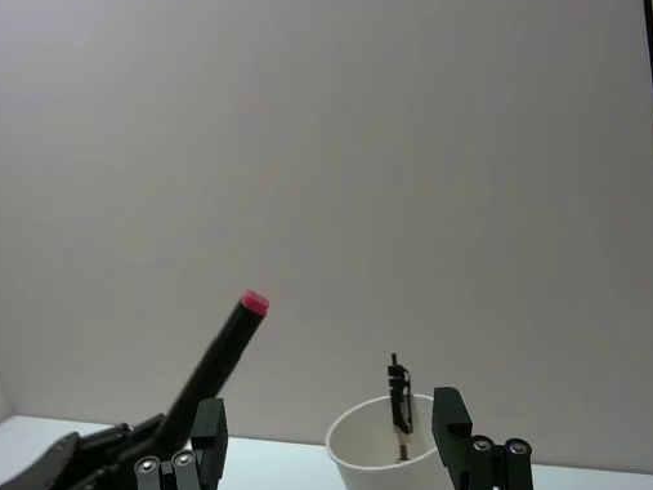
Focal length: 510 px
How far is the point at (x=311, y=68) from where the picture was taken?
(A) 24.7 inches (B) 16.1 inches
(B)
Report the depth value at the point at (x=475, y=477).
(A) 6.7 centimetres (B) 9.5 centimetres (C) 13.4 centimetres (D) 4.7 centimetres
(C)
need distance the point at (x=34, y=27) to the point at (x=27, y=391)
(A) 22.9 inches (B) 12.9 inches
(A)
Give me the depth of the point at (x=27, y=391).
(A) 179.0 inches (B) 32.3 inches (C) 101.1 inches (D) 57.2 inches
(B)
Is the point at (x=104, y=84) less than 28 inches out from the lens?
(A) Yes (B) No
(A)
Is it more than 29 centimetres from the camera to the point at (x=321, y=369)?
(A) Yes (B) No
(A)
